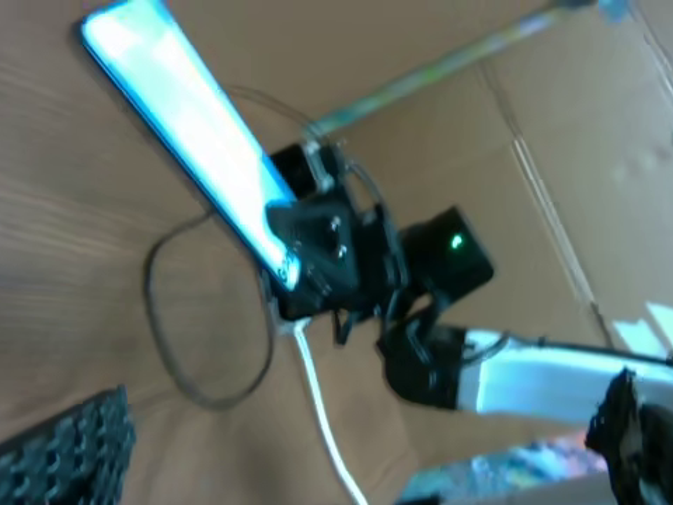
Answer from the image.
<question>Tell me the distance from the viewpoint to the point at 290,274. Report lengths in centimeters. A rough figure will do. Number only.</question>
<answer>26</answer>
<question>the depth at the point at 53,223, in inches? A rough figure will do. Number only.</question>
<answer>15</answer>
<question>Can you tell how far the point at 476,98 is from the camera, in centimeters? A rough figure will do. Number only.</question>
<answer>102</answer>
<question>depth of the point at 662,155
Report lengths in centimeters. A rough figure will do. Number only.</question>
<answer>87</answer>
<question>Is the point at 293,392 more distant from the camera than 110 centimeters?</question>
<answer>no</answer>
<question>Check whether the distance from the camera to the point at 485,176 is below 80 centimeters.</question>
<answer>no</answer>
